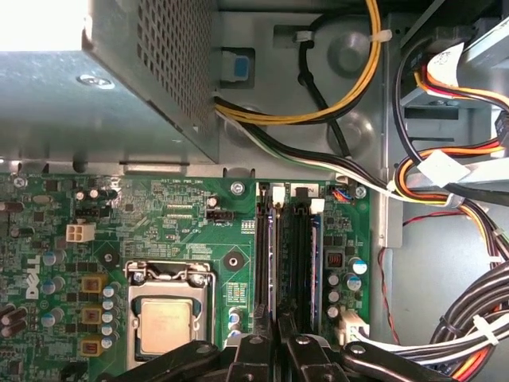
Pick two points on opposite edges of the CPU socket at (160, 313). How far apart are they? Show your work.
Physical span ≈ 5.0 cm
Edge pixels: (127, 315), (214, 312)
Span in the image = sqrt((214 - 127)^2 + (315 - 312)^2) = 87 px
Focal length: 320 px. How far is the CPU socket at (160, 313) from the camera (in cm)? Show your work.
Depth = focal length * physical span / span in the image = 320 * 5.0 / 87 = 18.4 cm
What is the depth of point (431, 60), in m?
0.137
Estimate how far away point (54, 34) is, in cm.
4.7
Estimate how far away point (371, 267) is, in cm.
19.2
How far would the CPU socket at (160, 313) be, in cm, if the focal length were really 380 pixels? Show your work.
Depth = focal length * physical span / span in the image = 380 * 5.0 / 87 = 21.8 cm
